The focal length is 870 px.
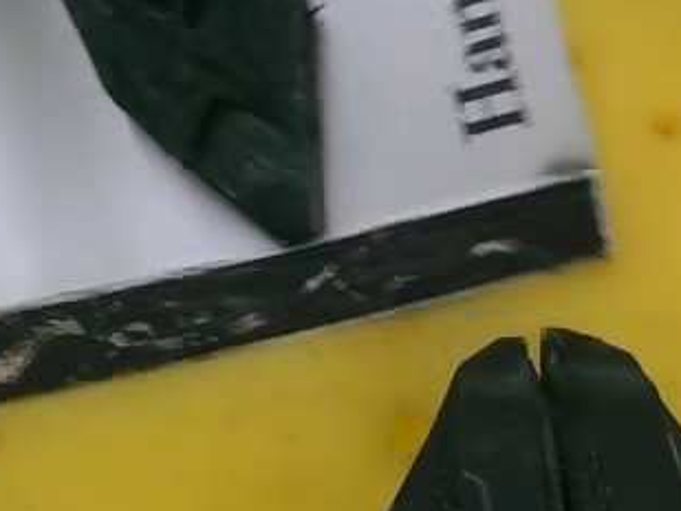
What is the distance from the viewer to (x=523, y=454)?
6.9 centimetres

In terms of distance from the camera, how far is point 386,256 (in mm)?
113

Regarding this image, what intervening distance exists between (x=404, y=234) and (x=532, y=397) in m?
0.041

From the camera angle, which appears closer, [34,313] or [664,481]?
[664,481]

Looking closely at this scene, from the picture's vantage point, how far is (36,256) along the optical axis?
0.387ft

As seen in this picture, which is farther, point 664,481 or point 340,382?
point 340,382

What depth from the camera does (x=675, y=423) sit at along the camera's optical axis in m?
0.072

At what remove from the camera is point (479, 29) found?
11.4cm

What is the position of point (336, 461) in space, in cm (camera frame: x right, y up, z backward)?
(0.0, -2.7, -11.2)

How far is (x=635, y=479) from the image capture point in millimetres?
65

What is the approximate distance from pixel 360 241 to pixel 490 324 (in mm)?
21

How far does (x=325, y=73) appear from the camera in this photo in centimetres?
11.5

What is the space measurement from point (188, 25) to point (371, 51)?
0.023 metres

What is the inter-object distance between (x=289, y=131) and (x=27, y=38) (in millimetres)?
40

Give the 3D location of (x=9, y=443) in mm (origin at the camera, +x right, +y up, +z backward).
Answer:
(-43, -25, -119)

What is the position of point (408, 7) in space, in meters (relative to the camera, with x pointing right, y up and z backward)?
(0.009, 0.033, -0.115)

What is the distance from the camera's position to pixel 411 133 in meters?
0.114

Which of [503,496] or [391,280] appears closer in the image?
[503,496]

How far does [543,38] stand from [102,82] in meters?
0.058

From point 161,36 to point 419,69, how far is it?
0.108 ft

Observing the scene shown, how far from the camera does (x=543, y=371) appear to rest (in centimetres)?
8.4
